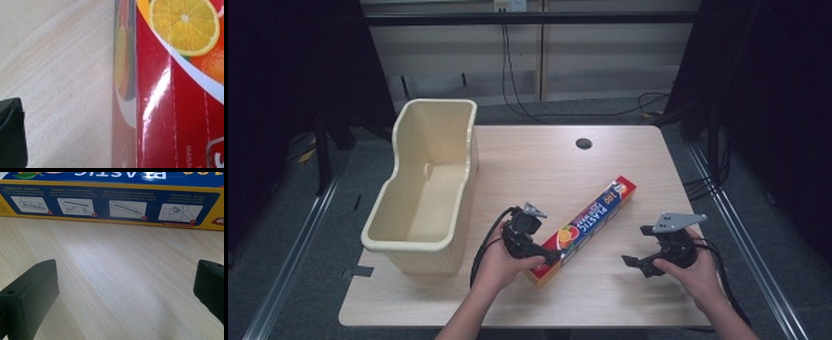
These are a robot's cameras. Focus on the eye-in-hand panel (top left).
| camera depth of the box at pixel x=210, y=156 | 10.0 centimeters |
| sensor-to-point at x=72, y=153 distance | 14.4 centimeters |
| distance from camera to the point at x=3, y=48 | 15.8 centimeters |
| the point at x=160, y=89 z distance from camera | 10.6 centimeters |
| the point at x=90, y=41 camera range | 16.6 centimeters |
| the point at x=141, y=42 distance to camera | 11.2 centimeters |
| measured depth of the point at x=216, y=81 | 11.0 centimeters |
